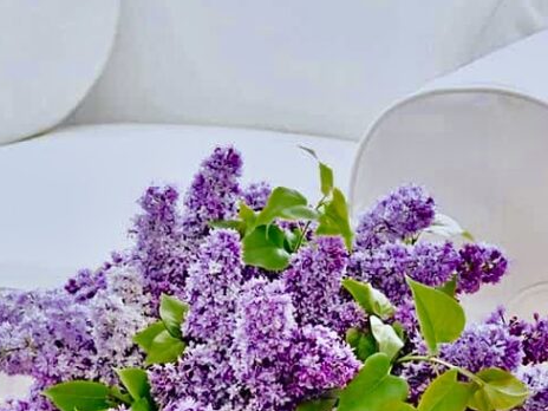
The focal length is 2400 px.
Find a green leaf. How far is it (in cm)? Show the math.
Pixel: (437, 314)
Endpoints: (411, 278), (451, 339)
Size in pixels = √((451 - 411)² + (339 - 278)²) = 73 px
True size ≈ 6.3 cm
Depth = focal length × true size / size in pixels = 2400 × 6.3 / 73 = 207.1 cm
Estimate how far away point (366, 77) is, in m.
3.233
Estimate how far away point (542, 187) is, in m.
2.449
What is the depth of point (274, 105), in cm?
330.9
